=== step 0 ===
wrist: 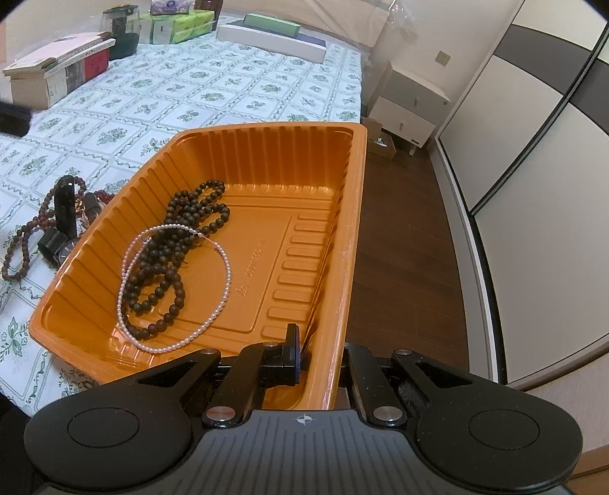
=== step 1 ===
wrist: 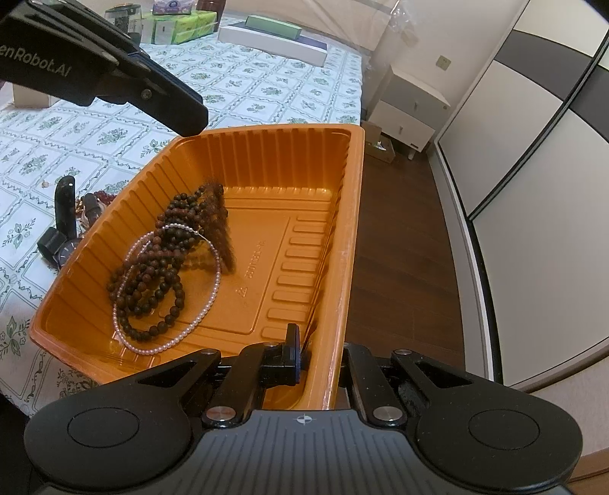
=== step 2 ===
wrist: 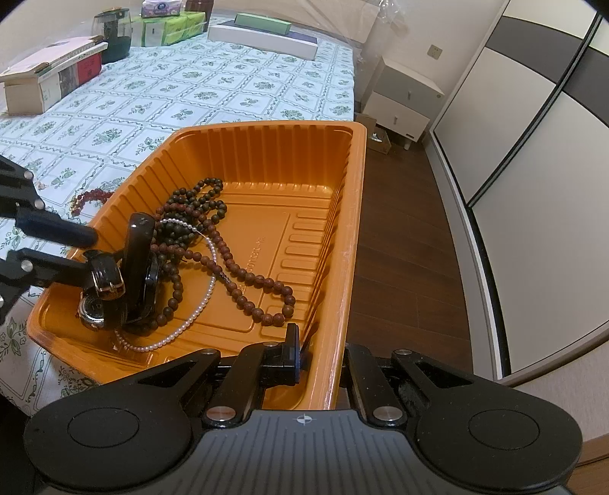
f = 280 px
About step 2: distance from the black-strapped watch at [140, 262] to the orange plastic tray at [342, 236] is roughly 134 millimeters
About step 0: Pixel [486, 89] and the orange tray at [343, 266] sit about 1896 millimeters from each other.
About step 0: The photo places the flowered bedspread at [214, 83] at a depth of 489 millimeters.
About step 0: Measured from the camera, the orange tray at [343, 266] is 138 millimeters away.
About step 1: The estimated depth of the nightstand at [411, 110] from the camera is 1446 millimeters.
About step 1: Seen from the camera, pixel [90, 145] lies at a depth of 300 millimeters.
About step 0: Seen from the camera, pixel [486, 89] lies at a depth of 1238 millimeters.
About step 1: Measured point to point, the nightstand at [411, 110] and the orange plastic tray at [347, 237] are 1693 millimeters apart.
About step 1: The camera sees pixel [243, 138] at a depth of 274 millimeters.
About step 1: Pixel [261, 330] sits 197 millimeters from the camera.
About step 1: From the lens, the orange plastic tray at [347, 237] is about 157 millimeters away.
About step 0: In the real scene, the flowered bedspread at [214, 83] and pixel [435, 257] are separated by 1115 millimeters, point to point.
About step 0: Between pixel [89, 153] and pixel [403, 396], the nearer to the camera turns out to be pixel [403, 396].
